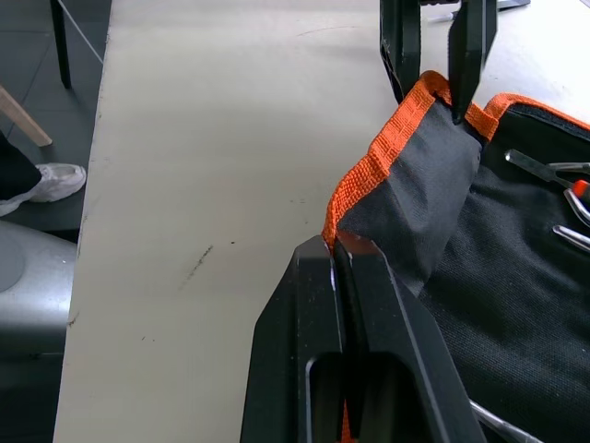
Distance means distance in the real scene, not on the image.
Point 557,98 from point 491,382, distance?
The distance of point 557,98 from point 491,382 is about 18.7 cm.
Is point 389,293 set back farther from the camera than point 119,66?
no
Figure out whether point 557,98 or point 23,120 is nearer the camera.
Out of point 23,120 and point 557,98, closest to the camera is point 557,98.
what depth is point 491,382 at
Looking through the camera, point 491,382 is about 11.0 cm away.
How far is point 389,293 away from point 119,66?
The 3D distance between point 389,293 and point 119,66 comes to 18.7 cm.
Is point 136,354 nearer than 7 cm to the camera or not?
no
Point 112,370 and point 23,120: distance?
The real-world distance between point 112,370 and point 23,120 is approximately 107.3 cm.
